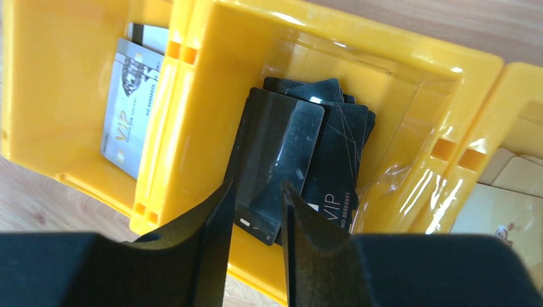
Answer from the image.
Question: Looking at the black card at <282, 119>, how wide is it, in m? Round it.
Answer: About 0.06 m.

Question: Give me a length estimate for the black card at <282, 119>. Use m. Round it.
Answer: About 0.10 m.

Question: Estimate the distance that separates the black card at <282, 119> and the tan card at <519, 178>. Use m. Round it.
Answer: About 0.14 m.

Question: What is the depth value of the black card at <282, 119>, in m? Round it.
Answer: About 0.18 m.

